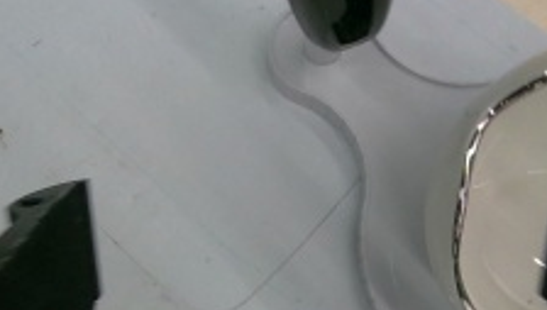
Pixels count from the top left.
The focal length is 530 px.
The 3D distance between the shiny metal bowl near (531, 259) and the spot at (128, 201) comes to 19.9 cm.
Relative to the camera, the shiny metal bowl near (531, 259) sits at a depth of 24.4 cm.
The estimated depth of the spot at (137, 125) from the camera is 28.5 cm.
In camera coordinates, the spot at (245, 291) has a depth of 26.1 cm.
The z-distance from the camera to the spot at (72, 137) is 28.5 cm.
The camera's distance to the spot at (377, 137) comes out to 27.1 cm.
